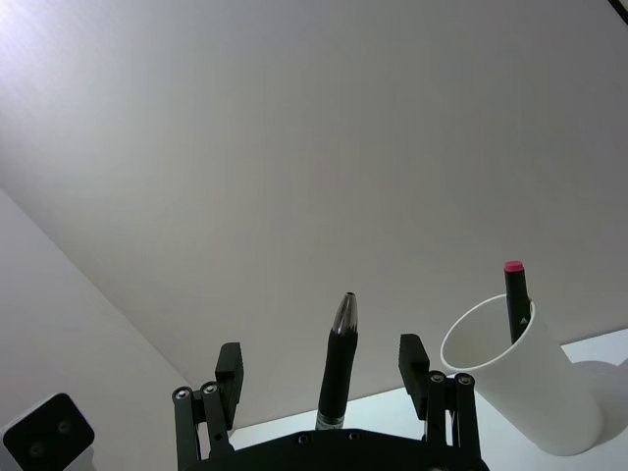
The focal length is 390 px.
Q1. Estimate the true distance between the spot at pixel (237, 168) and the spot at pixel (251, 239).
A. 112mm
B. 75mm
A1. A

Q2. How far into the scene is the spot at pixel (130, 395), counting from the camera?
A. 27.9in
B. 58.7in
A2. A

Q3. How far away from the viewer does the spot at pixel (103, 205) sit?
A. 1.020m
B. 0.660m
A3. B

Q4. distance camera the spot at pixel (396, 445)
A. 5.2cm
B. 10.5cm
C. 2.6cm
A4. B

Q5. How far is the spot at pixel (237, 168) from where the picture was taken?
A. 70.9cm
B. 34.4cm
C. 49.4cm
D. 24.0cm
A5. C

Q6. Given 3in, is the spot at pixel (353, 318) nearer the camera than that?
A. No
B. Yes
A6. A

